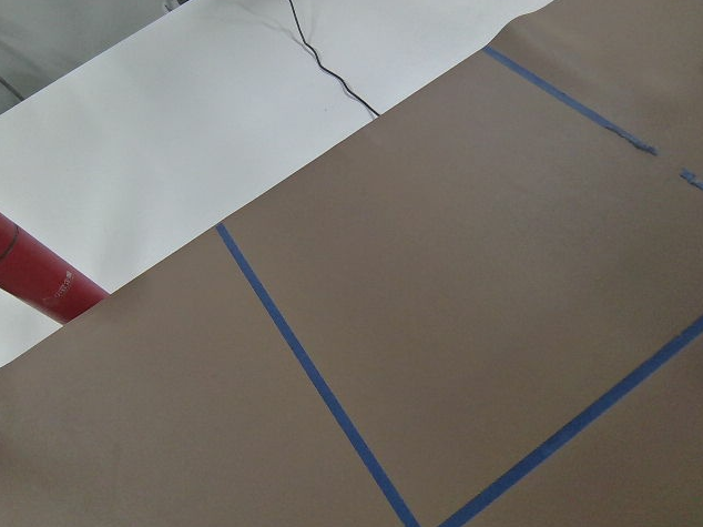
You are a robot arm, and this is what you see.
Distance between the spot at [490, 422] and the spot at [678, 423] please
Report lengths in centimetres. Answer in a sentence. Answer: Taking depth into account, the spot at [490, 422] and the spot at [678, 423] are 14.0cm apart.
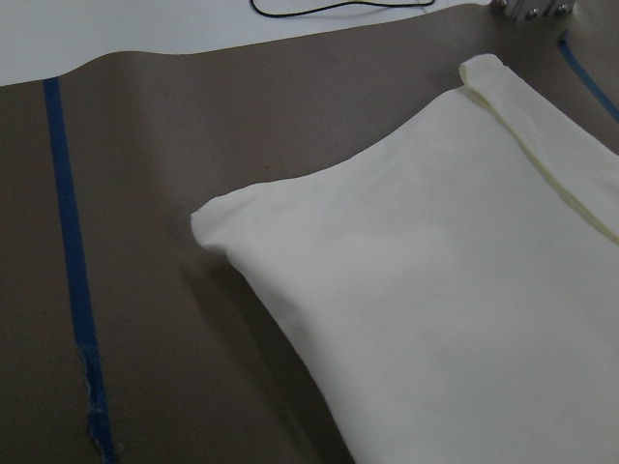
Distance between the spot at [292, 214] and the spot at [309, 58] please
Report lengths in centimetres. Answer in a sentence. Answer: Taking depth into account, the spot at [292, 214] and the spot at [309, 58] are 14.1cm apart.
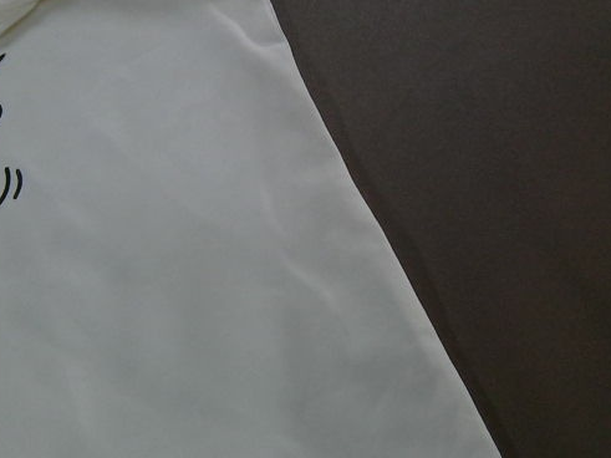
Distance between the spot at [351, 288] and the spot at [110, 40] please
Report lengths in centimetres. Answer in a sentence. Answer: Taking depth into account, the spot at [351, 288] and the spot at [110, 40] are 17.9cm apart.
